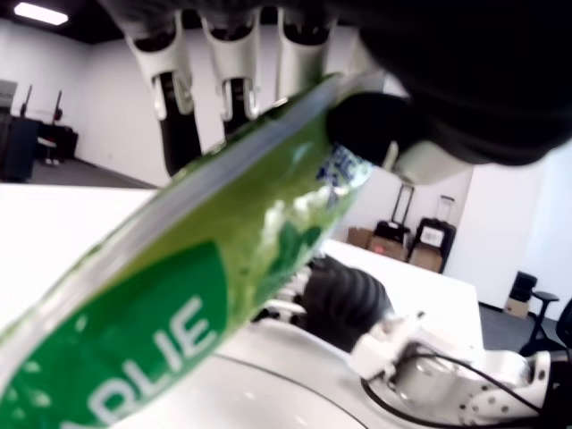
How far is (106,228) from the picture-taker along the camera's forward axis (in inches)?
20.86

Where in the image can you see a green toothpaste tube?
[223, 250]
